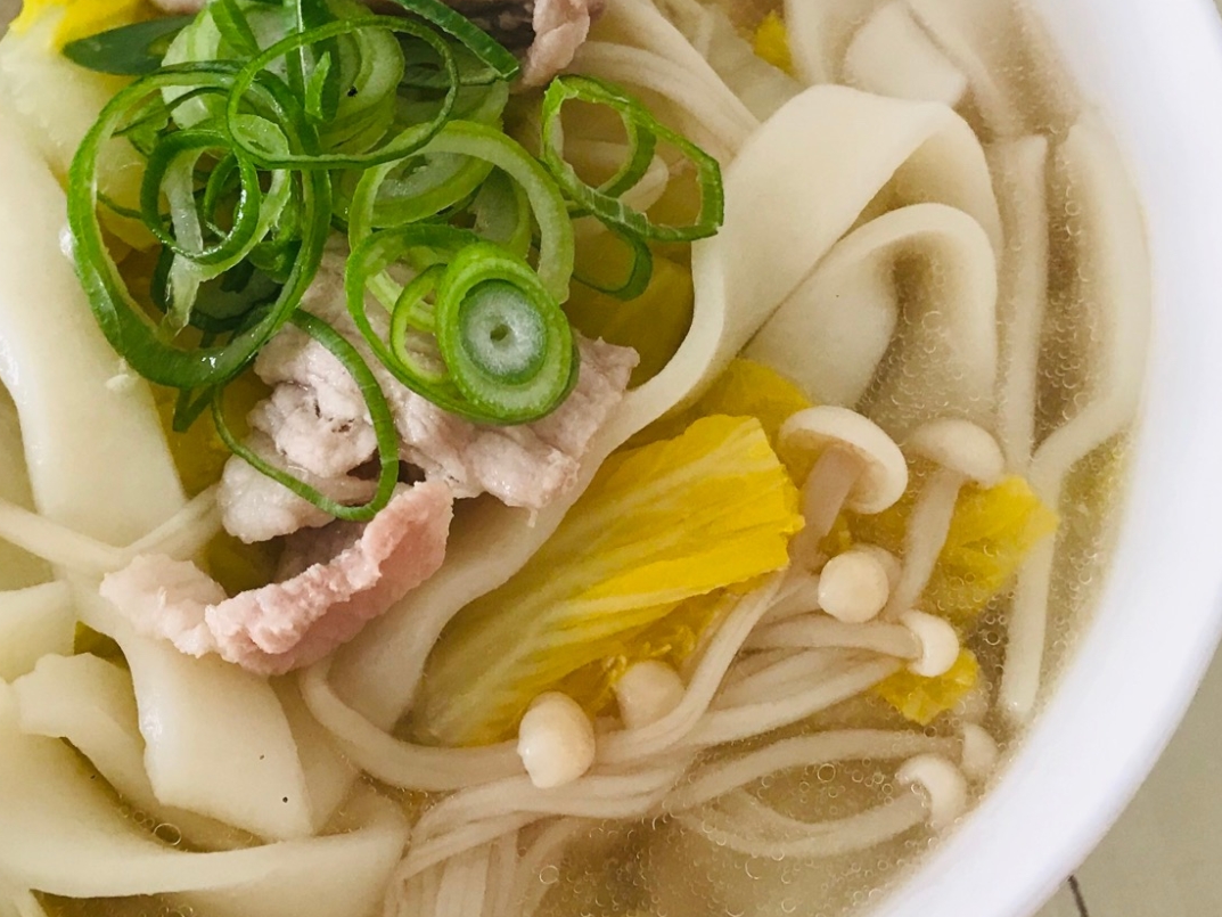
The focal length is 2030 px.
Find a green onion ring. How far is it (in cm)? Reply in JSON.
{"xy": [502, 337], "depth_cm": 19.8}
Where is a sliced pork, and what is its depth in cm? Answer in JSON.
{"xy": [425, 428], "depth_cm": 20.1}
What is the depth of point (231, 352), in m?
0.203
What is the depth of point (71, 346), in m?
0.203
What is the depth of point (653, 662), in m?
0.207
